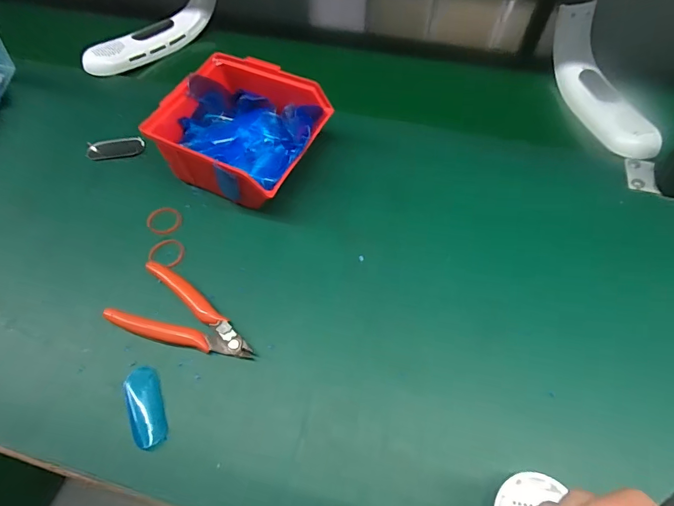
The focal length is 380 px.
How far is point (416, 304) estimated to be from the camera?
0.315m

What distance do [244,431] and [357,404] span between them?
82mm

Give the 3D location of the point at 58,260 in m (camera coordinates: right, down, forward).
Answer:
(-0.249, 0.006, 0.337)

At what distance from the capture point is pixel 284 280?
32.4 centimetres

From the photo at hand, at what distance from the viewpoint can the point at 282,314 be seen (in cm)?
30.7

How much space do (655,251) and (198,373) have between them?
15.58 inches

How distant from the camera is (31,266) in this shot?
320mm

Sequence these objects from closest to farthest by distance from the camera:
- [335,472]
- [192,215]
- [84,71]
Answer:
[335,472] → [192,215] → [84,71]

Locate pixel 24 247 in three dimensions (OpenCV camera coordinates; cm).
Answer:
(-27.9, -0.4, 33.7)

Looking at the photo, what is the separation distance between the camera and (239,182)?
0.314 m

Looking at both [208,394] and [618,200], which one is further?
[618,200]

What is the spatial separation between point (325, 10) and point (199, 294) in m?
0.948

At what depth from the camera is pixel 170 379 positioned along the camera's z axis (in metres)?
0.286

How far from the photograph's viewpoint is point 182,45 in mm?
499

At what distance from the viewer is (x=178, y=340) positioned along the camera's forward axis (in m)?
0.297

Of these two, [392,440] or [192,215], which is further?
[192,215]

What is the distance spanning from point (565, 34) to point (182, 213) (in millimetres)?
478

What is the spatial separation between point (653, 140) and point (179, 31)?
56.1cm

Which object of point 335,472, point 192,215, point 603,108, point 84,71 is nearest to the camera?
point 335,472

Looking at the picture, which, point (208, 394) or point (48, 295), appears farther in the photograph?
point (48, 295)

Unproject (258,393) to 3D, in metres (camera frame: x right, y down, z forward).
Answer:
(-0.058, 0.104, 0.281)

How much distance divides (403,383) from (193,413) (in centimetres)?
15.5

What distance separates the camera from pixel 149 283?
34.0cm
